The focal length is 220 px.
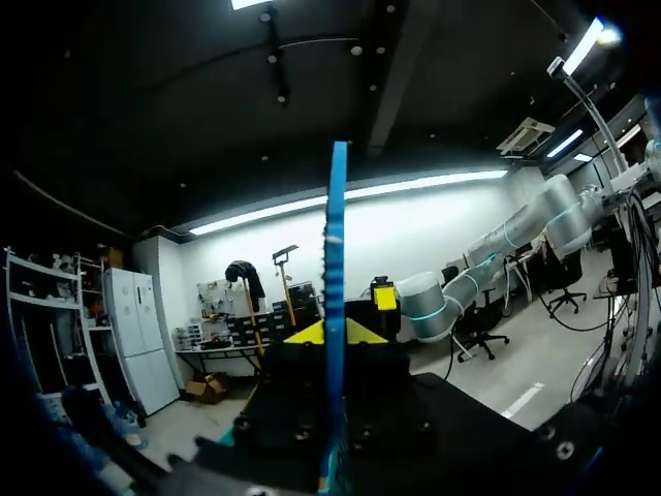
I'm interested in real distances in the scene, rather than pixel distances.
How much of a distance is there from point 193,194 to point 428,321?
3795 mm

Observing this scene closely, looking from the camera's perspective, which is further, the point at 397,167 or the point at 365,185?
the point at 397,167

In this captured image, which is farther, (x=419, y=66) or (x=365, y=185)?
(x=365, y=185)

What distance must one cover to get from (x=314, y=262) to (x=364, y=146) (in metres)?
1.95

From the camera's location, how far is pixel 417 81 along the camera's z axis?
209.6 cm

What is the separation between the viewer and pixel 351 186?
9.929ft

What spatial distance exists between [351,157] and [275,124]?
1332mm

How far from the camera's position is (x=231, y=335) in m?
2.48

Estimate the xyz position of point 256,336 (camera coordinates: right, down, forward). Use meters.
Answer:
(-0.973, 1.158, 2.388)

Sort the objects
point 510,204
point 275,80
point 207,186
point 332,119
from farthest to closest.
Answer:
point 510,204
point 207,186
point 332,119
point 275,80

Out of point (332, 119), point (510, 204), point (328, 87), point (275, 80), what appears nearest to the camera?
point (275, 80)

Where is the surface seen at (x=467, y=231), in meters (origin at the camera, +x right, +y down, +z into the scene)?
(2.229, -0.181, 3.193)

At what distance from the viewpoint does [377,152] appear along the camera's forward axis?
322.8 cm

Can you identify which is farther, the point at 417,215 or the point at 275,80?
the point at 417,215

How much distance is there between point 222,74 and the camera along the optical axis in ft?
4.94

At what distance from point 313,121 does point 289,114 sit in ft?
1.26

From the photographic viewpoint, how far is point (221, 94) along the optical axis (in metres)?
1.75

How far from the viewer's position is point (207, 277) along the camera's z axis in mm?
3029

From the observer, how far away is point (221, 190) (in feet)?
10.12

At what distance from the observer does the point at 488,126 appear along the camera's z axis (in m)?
3.08

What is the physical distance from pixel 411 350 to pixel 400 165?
290.7cm

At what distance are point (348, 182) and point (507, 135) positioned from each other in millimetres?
3609

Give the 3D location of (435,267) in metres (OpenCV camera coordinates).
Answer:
(1.517, 0.371, 3.046)
